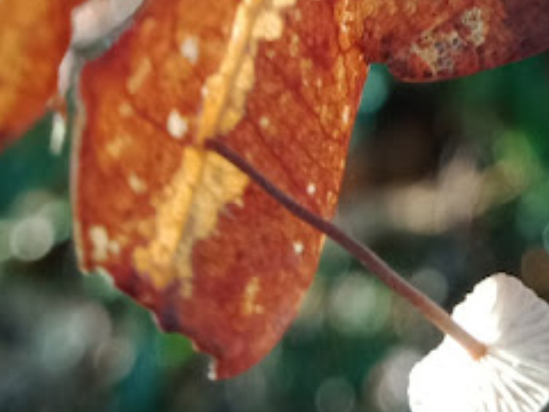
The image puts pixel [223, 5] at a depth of 0.073 m.
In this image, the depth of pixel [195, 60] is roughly 0.073 m.
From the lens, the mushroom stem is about 0.069 m away.
